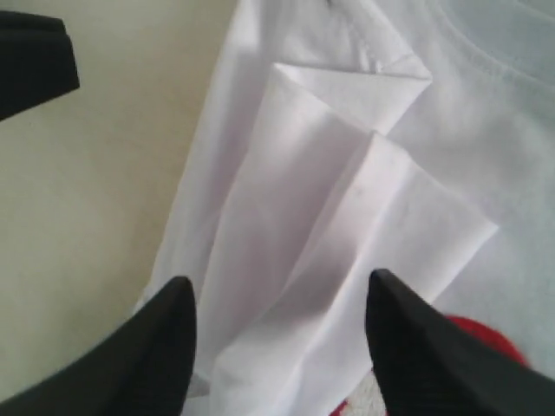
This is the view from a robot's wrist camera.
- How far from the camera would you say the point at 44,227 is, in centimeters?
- Approx. 26.0 centimeters
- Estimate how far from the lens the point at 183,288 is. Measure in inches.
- Approx. 4.1 inches
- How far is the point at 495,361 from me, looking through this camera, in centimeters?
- Approx. 7.2 centimeters
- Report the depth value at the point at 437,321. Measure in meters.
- Approx. 0.086 meters
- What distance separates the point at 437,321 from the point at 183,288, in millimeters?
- Approx. 57 millimeters
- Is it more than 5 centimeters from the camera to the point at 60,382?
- Yes
